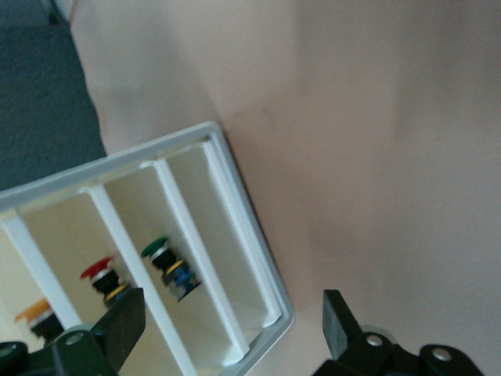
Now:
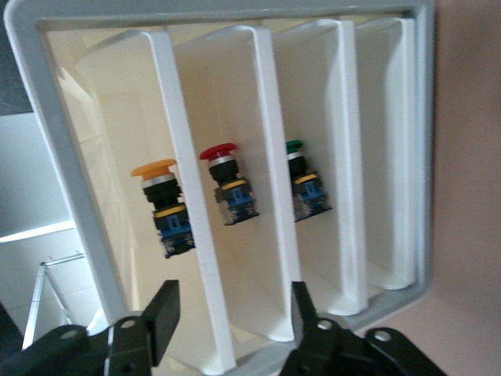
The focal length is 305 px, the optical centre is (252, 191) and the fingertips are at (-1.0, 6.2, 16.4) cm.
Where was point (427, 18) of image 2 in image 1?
[219, 138]
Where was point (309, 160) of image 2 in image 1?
[175, 249]
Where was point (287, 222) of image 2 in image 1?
[160, 311]
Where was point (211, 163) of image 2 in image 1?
[93, 279]
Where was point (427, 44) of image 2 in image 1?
[225, 153]
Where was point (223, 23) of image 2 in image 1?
[65, 191]
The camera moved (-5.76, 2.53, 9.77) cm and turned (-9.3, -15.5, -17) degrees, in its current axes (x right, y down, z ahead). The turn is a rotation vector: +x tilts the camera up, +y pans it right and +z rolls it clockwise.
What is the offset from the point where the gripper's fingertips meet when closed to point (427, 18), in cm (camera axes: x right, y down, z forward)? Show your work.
In image 1: (219, 138)
Lens distortion: small
Without the rotation = (219, 138) rotated by (9.3, 15.5, 17) degrees = (327, 89)
Shift in x = 327 - 427 = -100 px
Pixels from centre = 327 - 252 = 75 px
Depth = (focal length * move right - pixels from centre * move ahead) / shift = (305 * (-5.76) - 75 * 9.77) / (-100) = (-1756.8 - 732.75) / (-100) = -2489.55 / (-100) = 24.9 cm
Right of the camera ~ 14.5 cm
Down from the camera ~ -14.3 cm
From the fingertips = (right, down, depth) - fingertips = (14.5, -14.3, 24.9) - (-1.0, 6.2, 16.4) = (15.5, -20.5, 8.5) cm
Between the fingers? no
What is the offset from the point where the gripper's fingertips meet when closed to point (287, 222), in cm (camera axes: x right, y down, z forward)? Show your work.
In image 1: (160, 311)
Lens distortion: small
Without the rotation = (160, 311) rotated by (9.3, 15.5, 17) degrees = (225, 235)
Shift in x = 225 - 287 = -62 px
Pixels from centre = 225 - 252 = -27 px
Depth = (focal length * move right - pixels from centre * move ahead) / shift = (305 * (-5.76) - (-27) * 9.77) / (-62) = (-1756.8 - (-263.79)) / (-62) = -1493.01 / (-62) = 24.1 cm
Right of the camera = (x - centre x) * depth / focal length = (287 - 252) * 24.1 / 305 = 2.8 cm
Down from the camera = (y - centre y) * depth / focal length = (222 - 191) * 24.1 / 305 = 2.4 cm
From the fingertips = (right, down, depth) - fingertips = (2.8, 2.4, 24.1) - (-1.0, 6.2, 16.4) = (3.8, -3.8, 7.7) cm
Between the fingers? no
